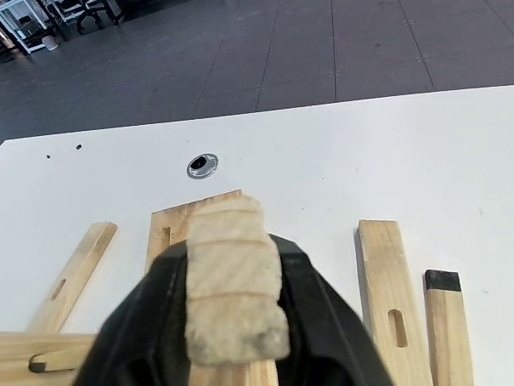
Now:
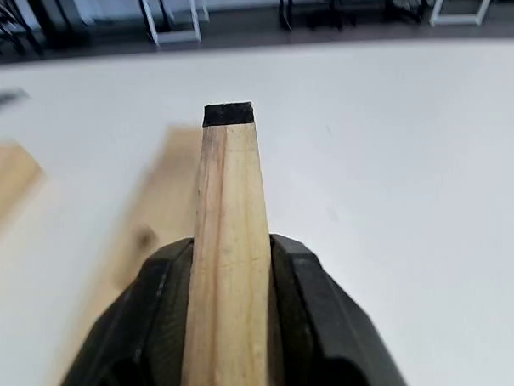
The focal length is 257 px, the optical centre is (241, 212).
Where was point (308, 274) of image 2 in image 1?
on the gripper
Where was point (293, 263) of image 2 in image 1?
on the gripper
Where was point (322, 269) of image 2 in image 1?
on the gripper
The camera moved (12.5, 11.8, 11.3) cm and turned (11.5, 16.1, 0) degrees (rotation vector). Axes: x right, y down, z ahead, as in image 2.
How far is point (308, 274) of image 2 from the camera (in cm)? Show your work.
In image 1: it moves with the camera, so can't triangulate
Estimated depth: about 6.7 cm
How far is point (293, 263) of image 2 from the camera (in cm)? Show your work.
In image 1: it moves with the camera, so can't triangulate
Estimated depth: about 7.0 cm
